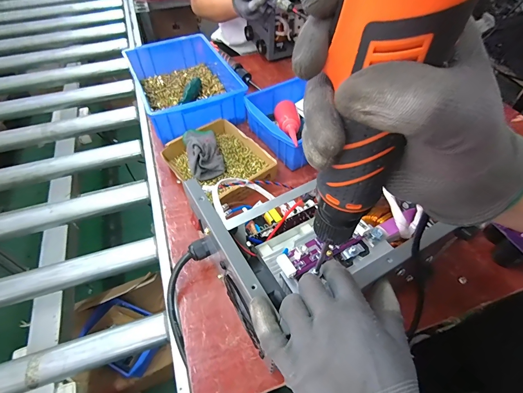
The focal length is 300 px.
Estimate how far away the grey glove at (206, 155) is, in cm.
55.3
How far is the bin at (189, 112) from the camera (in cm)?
69.6
